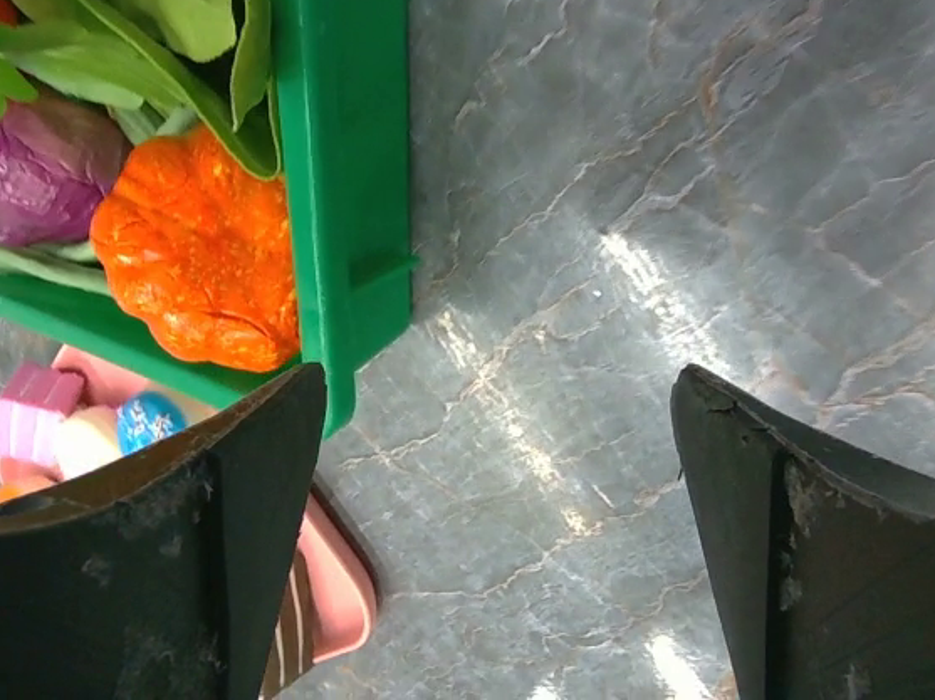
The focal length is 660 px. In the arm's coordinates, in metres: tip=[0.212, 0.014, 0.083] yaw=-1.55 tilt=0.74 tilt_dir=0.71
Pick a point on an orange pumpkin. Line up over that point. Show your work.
Orange pumpkin: at (192, 234)
Spot straight below the gripper: (607, 289)
Offset right in the image ≈ -0.097 m
Offset up in the image ≈ 0.023 m
Image right, in the arm's axes = (cos(yaw), sin(yaw)) = (cos(-1.55), sin(-1.55)) = (0.021, -1.000)
Image up, in the arm's axes = (-sin(yaw), cos(yaw)) = (1.000, 0.021)
Move = offset right × image right + offset up × image up = -0.097 × (0.021, -1.000) + 0.023 × (1.000, 0.021) = (0.021, 0.097) m
Goal = tip + move = (0.212, 0.014) + (0.021, 0.097) = (0.233, 0.111) m
Length of the move = √(0.021² + 0.097²) = 0.099 m
Lined up already (within 0.02 m)? 0.099 ≥ 0.02, so no
